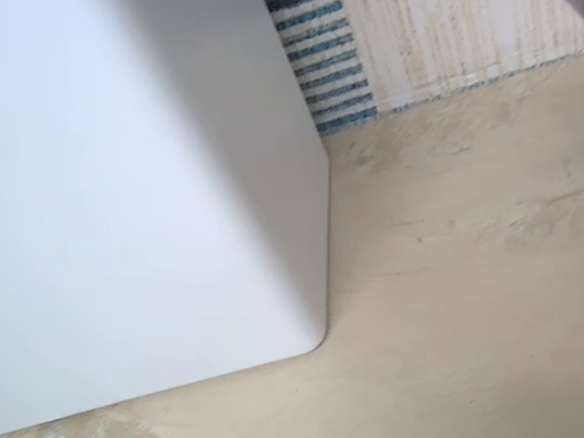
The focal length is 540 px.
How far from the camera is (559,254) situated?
0.302m

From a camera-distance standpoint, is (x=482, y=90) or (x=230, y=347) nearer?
(x=230, y=347)

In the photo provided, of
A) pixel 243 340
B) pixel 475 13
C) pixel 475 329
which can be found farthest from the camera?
pixel 475 13

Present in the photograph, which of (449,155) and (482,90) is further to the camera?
(482,90)

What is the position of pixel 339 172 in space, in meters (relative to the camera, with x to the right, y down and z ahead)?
(0.044, -0.036, 0.458)

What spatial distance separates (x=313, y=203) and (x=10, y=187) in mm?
184

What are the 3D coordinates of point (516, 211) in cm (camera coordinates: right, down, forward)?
(15.1, -0.5, 34.1)

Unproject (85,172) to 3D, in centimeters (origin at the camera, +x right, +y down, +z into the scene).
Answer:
(-8.1, -1.7, 24.4)

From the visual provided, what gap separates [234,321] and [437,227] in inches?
5.89

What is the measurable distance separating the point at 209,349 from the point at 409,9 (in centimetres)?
30.4

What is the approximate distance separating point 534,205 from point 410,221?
87 mm

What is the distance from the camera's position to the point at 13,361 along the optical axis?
0.344 m

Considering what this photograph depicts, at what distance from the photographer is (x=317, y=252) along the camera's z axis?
361 millimetres

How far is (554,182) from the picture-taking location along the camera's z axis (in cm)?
34.3

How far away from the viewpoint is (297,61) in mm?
492

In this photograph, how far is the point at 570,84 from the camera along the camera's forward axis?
407 millimetres

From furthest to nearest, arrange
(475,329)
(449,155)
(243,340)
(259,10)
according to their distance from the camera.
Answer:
(449,155) > (259,10) > (243,340) > (475,329)

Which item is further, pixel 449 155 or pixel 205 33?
pixel 449 155

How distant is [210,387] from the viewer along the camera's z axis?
0.351 metres

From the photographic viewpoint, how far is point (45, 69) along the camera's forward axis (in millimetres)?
216

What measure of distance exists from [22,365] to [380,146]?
29.1cm

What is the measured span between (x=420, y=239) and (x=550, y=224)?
8.7 cm

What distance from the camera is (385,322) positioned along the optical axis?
324 mm
